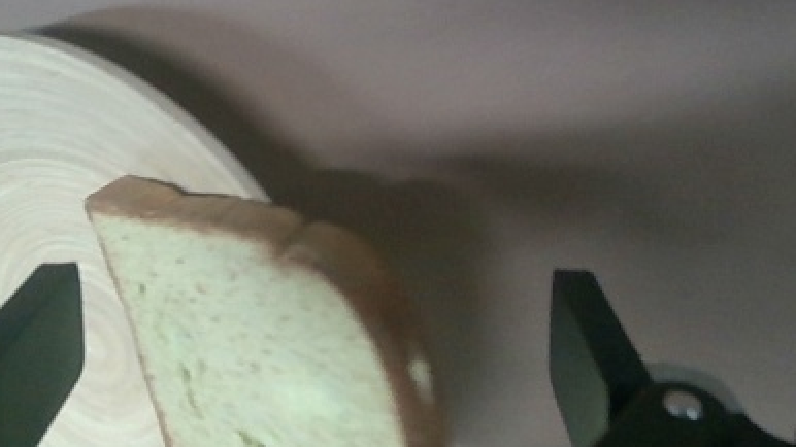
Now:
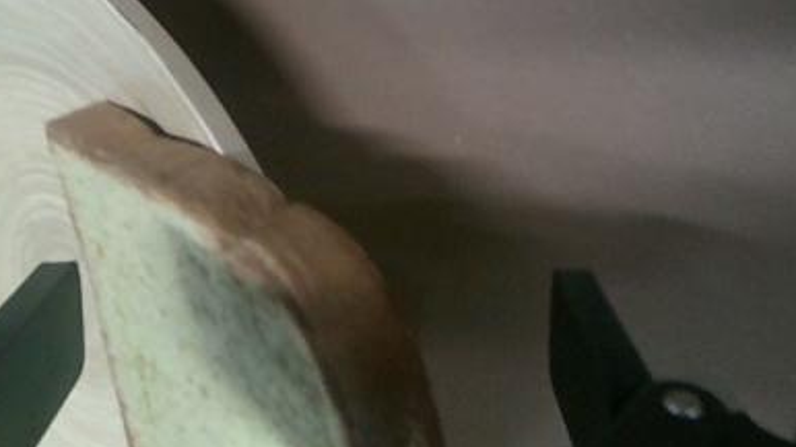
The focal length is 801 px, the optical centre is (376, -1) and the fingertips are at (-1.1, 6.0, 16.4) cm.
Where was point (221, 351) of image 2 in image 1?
[272, 329]
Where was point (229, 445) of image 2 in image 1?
[279, 399]
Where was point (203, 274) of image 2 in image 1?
[256, 278]
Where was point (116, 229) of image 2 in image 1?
[166, 267]
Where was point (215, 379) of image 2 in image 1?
[265, 353]
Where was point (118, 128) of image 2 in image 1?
[151, 193]
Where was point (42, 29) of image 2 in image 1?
[67, 126]
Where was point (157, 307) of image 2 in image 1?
[208, 317]
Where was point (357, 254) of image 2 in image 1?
[368, 248]
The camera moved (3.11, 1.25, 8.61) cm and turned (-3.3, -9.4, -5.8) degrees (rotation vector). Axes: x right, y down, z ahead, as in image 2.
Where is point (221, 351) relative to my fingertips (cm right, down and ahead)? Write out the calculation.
In image 1: (272, 329)
Lens distortion: small
With the camera's turn undone = (272, 329) rotated by (3.3, 9.4, 5.8) degrees = (375, 268)
Disparity in x = 375 - 221 = 154 px
Pixels from centre = 375 - 376 = -1 px
Depth = (focal length * move right - pixels from centre * move ahead) / disparity = (801 * 3.11 - (-1) * 8.61) / 154 = (2491.11 - (-8.61)) / 154 = 2499.72 / 154 = 16.2 cm
Right of the camera = (x - centre x) * depth / focal length = (221 - 376) * 16.2 / 801 = -3.1 cm
Down from the camera = (y - centre y) * depth / focal length = (351 - (-1)) * 16.2 / 801 = 7.1 cm
From the fingertips = (right, down, depth) - fingertips = (-3.1, 7.1, 16.2) - (-1.1, 6.0, 16.4) = (-2.0, 1.1, -0.2) cm
Between the fingers? maybe
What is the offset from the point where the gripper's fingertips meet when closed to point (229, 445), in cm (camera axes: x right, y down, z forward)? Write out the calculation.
In image 1: (279, 399)
Lens distortion: small
With the camera's turn undone = (279, 399) rotated by (3.3, 9.4, 5.8) degrees = (375, 334)
Disparity in x = 375 - 229 = 146 px
Pixels from centre = 375 - 376 = -1 px
Depth = (focal length * move right - pixels from centre * move ahead) / disparity = (801 * 3.11 - (-1) * 8.61) / 146 = (2491.11 - (-8.61)) / 146 = 2499.72 / 146 = 17.1 cm
Right of the camera ≈ -3.2 cm
Down from the camera ≈ 9.7 cm
From the fingertips = (right, down, depth) - fingertips = (-3.2, 9.7, 17.1) - (-1.1, 6.0, 16.4) = (-2.1, 3.7, 0.7) cm
Between the fingers? no
